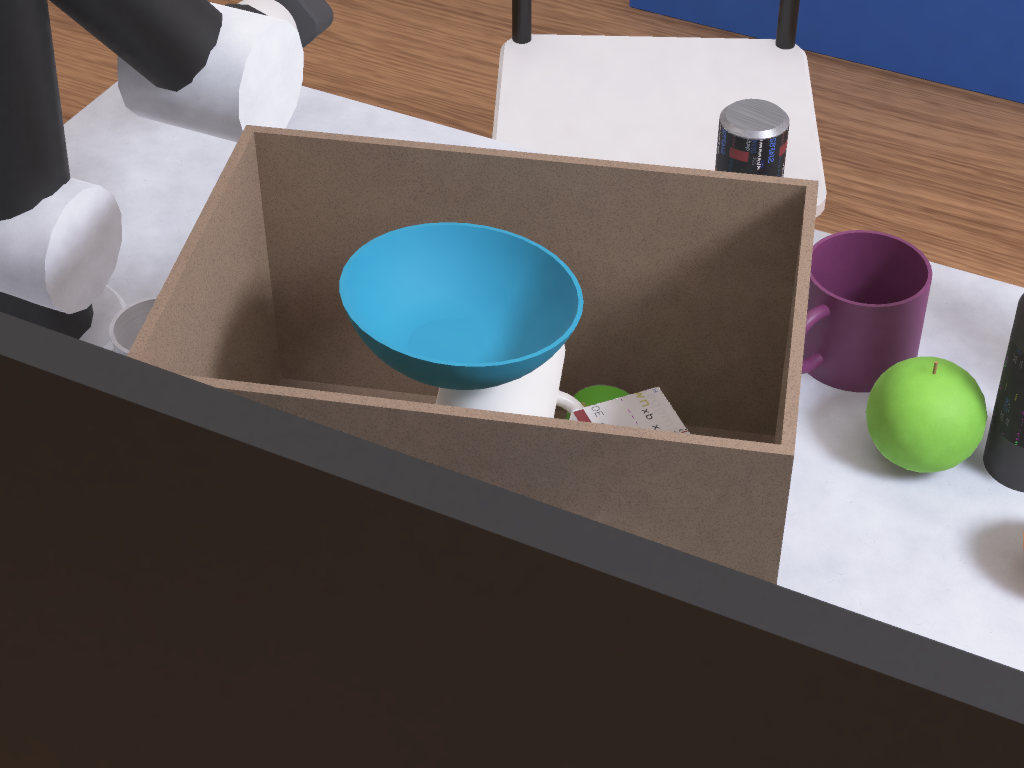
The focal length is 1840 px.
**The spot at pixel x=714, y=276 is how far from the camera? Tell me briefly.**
1.23 m from the camera.

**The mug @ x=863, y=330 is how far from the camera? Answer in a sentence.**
It's roughly 1.32 m from the lens.

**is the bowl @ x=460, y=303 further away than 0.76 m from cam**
yes

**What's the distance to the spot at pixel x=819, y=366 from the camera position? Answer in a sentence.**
The camera is 1.36 m from the spot at pixel x=819, y=366.

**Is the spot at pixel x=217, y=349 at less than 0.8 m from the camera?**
no

